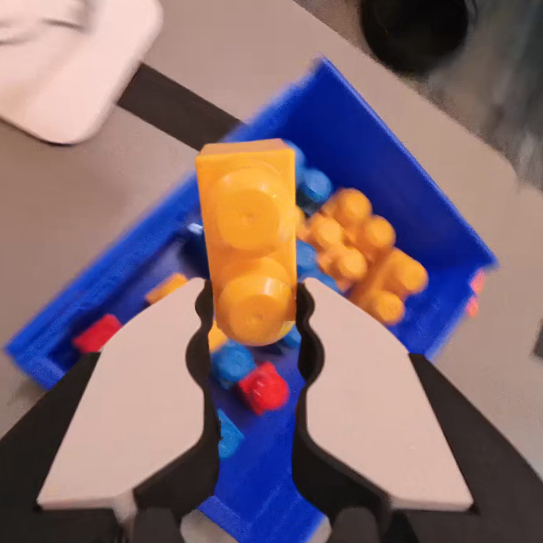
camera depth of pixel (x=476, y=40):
61.3 in
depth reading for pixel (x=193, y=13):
14.9 in
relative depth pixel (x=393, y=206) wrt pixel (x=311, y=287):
8.9 in
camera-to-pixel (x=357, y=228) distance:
13.6 in
